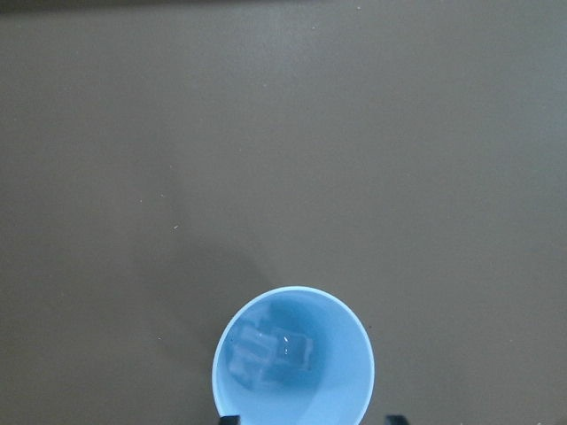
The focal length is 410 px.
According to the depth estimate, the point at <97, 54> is 27.2 centimetres from the camera.
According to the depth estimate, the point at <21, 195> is 25.1 centimetres from the camera.
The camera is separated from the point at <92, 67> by 27.0 centimetres.
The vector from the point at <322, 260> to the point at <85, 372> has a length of 16.2 centimetres.
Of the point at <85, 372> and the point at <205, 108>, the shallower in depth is the point at <85, 372>.
